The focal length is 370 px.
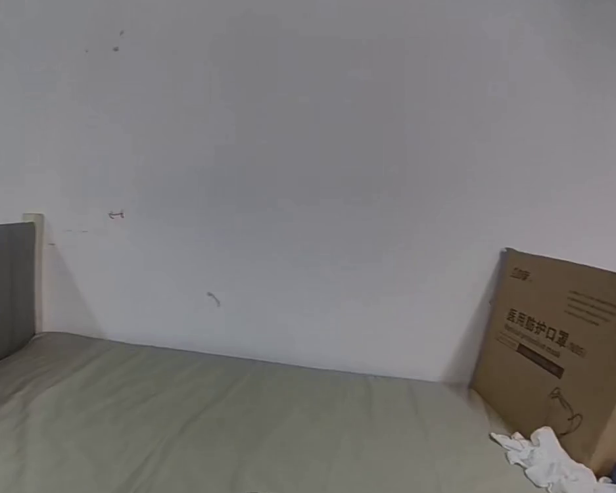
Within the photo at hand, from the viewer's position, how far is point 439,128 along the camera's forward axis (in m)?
1.13

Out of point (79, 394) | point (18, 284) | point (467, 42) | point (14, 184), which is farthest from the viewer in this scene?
point (467, 42)

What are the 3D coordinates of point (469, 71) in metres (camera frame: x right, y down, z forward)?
(0.547, -0.609, 1.134)

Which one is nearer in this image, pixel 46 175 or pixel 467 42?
pixel 46 175

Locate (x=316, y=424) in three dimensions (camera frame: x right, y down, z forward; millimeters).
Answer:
(25, 381, 740)

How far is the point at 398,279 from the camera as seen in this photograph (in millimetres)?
1148

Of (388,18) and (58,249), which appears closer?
(58,249)

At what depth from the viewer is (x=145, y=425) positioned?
0.60 metres

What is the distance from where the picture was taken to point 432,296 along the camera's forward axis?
1.17 m

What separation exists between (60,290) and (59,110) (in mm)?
596

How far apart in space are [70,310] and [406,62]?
1.33 m

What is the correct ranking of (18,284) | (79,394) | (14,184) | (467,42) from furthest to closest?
(467,42), (14,184), (18,284), (79,394)

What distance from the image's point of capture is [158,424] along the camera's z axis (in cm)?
61.7

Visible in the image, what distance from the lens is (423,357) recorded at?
1.18 meters

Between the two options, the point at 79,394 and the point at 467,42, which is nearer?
the point at 79,394

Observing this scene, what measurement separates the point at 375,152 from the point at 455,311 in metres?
0.57

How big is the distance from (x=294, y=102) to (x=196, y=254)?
1.765 ft

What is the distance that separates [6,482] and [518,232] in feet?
4.93

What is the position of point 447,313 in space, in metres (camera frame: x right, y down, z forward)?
(0.465, 0.202, 1.177)

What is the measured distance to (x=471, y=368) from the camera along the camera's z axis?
1.21 m

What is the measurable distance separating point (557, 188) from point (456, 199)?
1.468 feet

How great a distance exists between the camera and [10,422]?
1.573 ft

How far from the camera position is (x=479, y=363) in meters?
1.18
